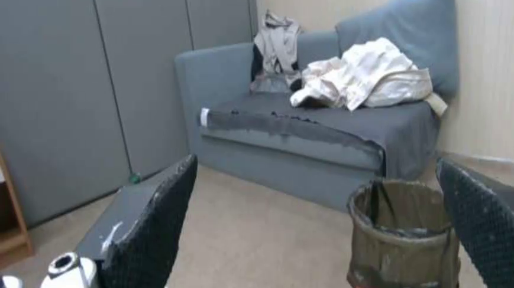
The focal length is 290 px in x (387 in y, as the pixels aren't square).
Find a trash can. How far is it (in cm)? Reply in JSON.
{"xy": [403, 273], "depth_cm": 57.9}
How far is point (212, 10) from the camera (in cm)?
205.5
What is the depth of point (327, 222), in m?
1.191
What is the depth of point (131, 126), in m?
1.791
